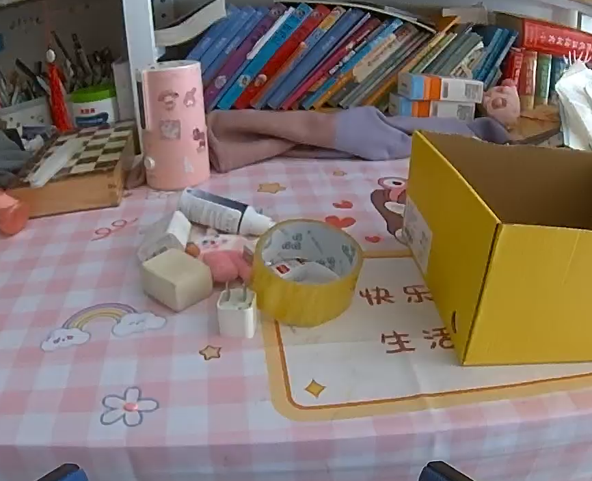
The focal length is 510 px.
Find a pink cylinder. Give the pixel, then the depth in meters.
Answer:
(175, 124), 0.616 meters

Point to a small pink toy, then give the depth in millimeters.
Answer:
[223, 257], 463 millimeters

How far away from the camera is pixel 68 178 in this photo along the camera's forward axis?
23.18 inches

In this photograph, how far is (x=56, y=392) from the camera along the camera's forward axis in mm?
327

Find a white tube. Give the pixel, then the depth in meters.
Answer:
(223, 210), 0.506 meters

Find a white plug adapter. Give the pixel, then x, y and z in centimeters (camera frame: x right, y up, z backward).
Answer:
(236, 309), at (-4.4, -5.1, -37.5)

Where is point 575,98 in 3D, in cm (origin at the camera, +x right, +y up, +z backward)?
(43.7, 24.4, -70.2)

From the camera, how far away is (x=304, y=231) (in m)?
0.442

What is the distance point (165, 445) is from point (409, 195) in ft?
1.140

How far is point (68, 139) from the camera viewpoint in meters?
0.752

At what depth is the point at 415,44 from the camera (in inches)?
33.72

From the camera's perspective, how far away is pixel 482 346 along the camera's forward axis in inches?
13.85

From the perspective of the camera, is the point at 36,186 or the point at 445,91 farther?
the point at 445,91

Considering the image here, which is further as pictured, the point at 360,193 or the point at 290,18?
the point at 290,18

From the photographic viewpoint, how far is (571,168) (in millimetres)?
520

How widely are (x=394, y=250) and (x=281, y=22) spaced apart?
0.501 meters

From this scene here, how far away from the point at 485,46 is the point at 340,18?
27.6 centimetres

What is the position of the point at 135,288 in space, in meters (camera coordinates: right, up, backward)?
(-0.145, -0.041, -0.446)

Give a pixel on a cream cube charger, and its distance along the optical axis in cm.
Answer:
[177,278], 41.0 cm

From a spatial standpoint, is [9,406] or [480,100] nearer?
[9,406]

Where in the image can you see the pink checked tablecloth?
(89, 391)

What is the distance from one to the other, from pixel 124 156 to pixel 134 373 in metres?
0.424

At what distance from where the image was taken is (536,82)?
37.76 inches
